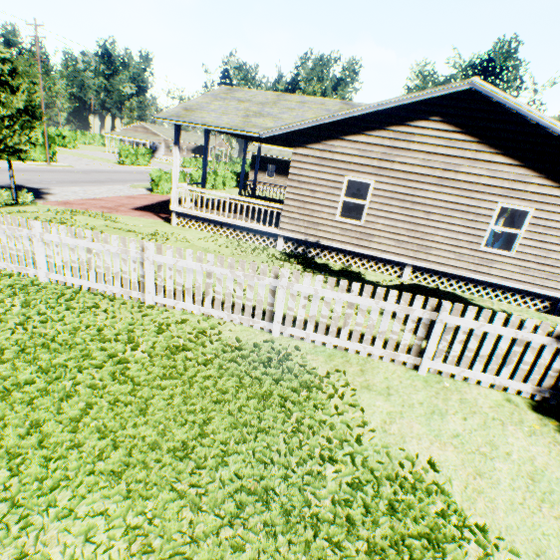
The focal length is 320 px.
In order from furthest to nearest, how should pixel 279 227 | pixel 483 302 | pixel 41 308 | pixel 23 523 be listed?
pixel 279 227, pixel 483 302, pixel 41 308, pixel 23 523

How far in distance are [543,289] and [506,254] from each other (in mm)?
1716

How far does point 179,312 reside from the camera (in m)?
5.82

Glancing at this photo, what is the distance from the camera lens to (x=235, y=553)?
2.32m

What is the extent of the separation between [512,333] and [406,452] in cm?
255

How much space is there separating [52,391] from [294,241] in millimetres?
10392

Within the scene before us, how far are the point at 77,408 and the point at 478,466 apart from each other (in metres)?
4.44

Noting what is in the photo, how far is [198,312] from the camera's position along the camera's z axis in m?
5.79

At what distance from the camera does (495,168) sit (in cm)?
1039

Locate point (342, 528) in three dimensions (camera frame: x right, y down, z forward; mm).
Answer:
(508, 2042, 2594)

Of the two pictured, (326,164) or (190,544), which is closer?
(190,544)

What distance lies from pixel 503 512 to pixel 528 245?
33.9ft

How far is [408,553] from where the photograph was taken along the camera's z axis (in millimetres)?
2569

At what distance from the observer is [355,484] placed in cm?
302

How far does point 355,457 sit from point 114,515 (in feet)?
7.34

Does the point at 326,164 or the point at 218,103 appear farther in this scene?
the point at 218,103

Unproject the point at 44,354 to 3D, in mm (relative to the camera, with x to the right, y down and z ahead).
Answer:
(-3110, 980, 4095)

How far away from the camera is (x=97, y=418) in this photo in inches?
128

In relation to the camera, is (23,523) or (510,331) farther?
(510,331)

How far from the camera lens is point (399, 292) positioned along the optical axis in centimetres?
869

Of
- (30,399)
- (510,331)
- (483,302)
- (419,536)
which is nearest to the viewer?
(419,536)

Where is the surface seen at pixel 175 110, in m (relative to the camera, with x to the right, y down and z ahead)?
(-4.30, -6.99, 13.14)

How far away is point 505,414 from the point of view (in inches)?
179
